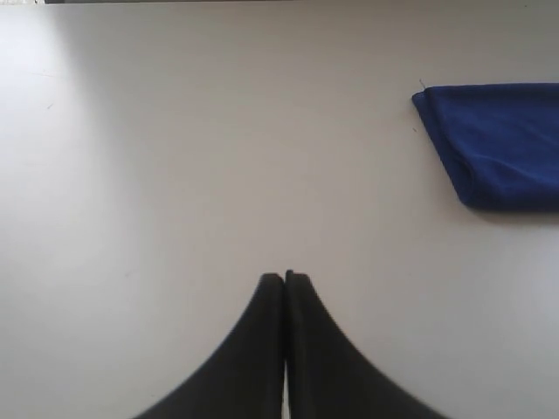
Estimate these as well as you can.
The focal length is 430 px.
the spot at (322, 28) depth	60 cm
the spot at (118, 326) observed depth	25 cm
estimated 3D distance, the spot at (100, 226) to the spot at (132, 348)	11 cm
the spot at (100, 226) depth from viewpoint	31 cm
the spot at (94, 268) depth estimate	28 cm
the spot at (132, 348) camera distance	24 cm
the spot at (481, 326) observed depth	25 cm
camera depth of the spot at (360, 99)	45 cm
